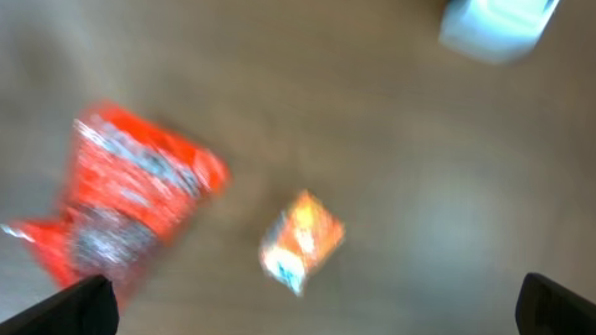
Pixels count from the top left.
When a scanner sweeps this picture from top to bottom, does it reach the red Nescafe pack earlier than the orange packet at [304, 237]?
a: no
b: yes
b
To centre the red Nescafe pack in the photo, should the red Nescafe pack be slid right or left, as seen from the camera?
a: left
b: right
b
Sliding a ruler held flat across the picture from its bottom edge upward, which of the red Nescafe pack or the orange packet at [304, 237] does the ruler reach first?
a: the orange packet
b: the red Nescafe pack
a
Would you disagree or agree with calling it a mistake to say the red Nescafe pack is right of the gripper from the camera's view?
a: disagree
b: agree
b
